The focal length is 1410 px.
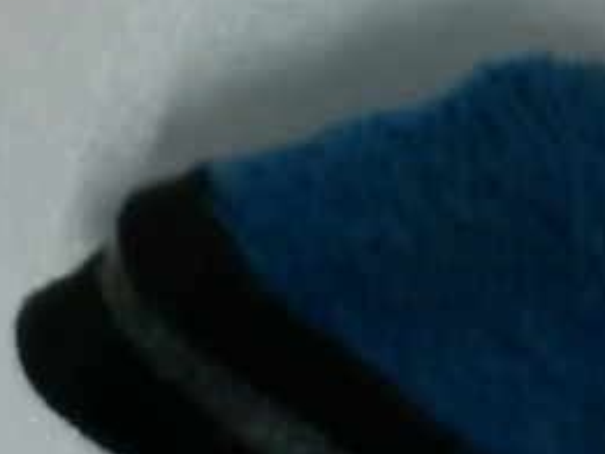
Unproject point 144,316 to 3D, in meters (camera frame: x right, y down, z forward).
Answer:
(-0.012, 0.007, 0.110)

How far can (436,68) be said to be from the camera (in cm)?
11.6

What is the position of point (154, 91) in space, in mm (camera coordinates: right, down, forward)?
(-12, -11, 117)

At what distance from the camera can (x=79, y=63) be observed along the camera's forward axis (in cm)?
11.6

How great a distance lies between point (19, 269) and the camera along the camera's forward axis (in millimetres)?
122

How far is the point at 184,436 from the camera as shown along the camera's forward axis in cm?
11.1

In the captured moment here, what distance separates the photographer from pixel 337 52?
0.12 metres

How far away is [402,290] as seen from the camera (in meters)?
0.11

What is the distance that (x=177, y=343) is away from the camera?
0.11 m

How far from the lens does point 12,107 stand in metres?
0.12

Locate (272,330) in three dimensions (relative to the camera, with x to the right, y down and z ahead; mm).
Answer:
(-2, 8, 108)

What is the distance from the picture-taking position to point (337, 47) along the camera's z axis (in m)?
0.12
